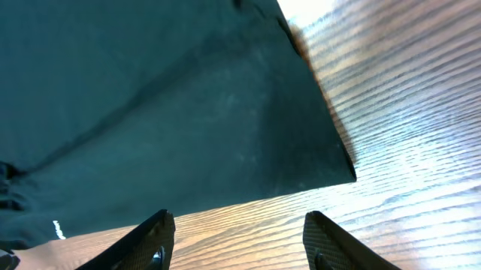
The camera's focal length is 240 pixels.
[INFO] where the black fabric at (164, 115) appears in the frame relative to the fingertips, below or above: Above.
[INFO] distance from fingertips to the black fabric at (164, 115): 0.128 meters.
